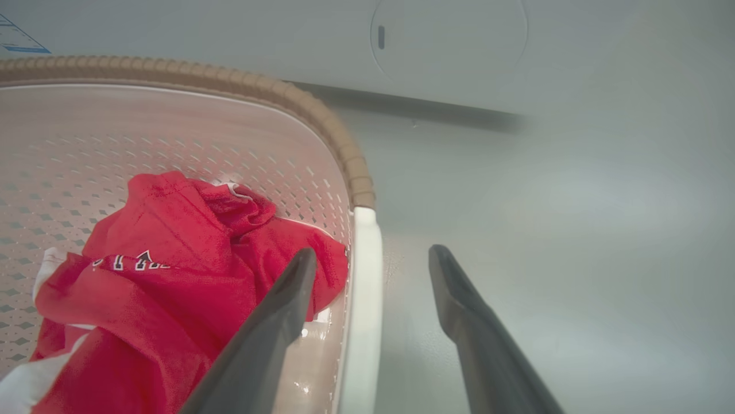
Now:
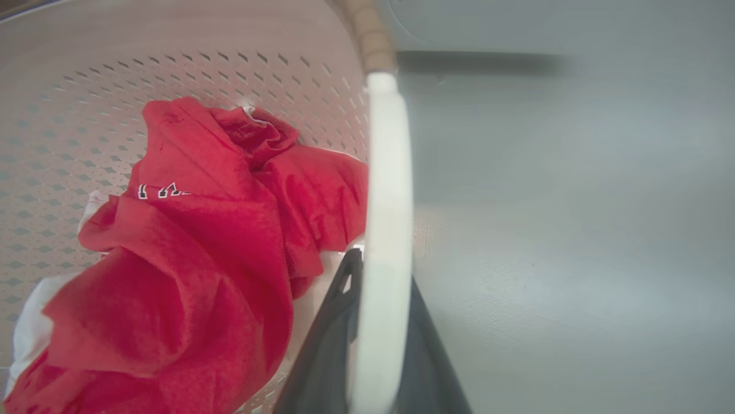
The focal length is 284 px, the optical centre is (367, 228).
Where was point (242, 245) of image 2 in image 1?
[220, 320]
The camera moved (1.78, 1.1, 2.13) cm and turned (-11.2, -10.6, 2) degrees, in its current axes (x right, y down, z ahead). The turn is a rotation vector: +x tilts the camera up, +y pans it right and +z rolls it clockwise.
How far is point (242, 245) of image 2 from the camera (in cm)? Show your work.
In image 1: (220, 320)
Lens distortion: small
With the camera's turn undone = (220, 320) rotated by (11.2, 10.6, -2) degrees = (288, 261)
Parallax in x = 288 - 242 = 46 px
Pixels from centre = 288 - 367 = -79 px
Depth = (focal length · move right - pixels from centre · move ahead) / parallax = (284 · 1.78 - (-79) · 2.13) / 46 = (505.52 - (-168.27)) / 46 = 673.79 / 46 = 14.6 cm
